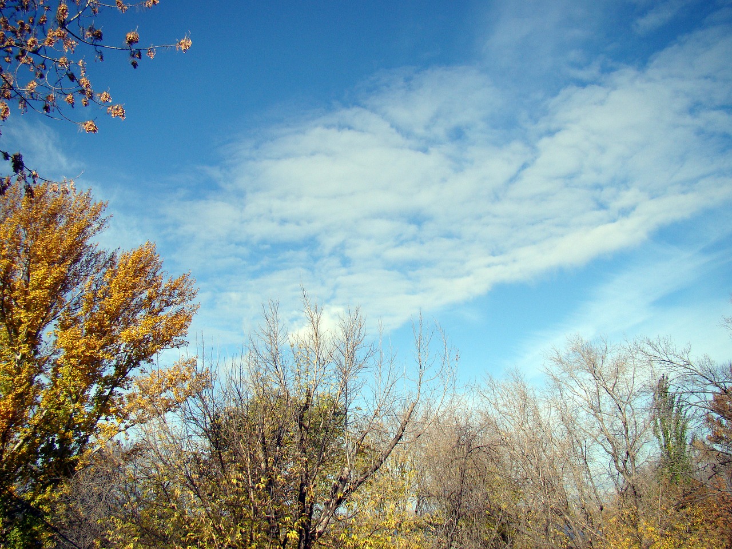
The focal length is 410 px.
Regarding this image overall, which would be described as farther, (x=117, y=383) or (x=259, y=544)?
(x=117, y=383)

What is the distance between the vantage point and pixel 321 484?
37.0ft

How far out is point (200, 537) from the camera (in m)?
8.90

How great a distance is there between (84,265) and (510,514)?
72.8 feet

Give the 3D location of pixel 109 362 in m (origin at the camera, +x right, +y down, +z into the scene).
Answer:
(-11.31, 3.90, 18.11)

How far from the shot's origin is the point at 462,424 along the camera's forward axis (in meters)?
18.5

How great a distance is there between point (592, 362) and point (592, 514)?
29.9 ft

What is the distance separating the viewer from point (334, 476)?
11758 mm

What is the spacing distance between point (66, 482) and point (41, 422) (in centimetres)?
257

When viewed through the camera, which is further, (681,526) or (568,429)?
(568,429)

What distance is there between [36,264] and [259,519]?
1610 cm

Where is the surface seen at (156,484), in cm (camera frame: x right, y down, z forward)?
(-478, 481, 939)

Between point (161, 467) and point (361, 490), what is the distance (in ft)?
16.3

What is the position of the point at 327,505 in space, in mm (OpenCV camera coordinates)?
(-974, 5822, 10359)

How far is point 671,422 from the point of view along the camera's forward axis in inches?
755

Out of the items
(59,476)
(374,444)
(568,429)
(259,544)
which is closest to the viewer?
(259,544)

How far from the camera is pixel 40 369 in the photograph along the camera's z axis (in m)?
16.7

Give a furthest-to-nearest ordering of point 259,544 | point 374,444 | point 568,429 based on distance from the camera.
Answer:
point 568,429 → point 374,444 → point 259,544

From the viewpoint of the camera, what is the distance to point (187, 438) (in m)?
9.70

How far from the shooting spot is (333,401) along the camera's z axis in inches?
451

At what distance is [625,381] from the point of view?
21.6 m

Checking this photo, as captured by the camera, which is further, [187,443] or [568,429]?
[568,429]

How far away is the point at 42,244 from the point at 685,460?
99.9 feet
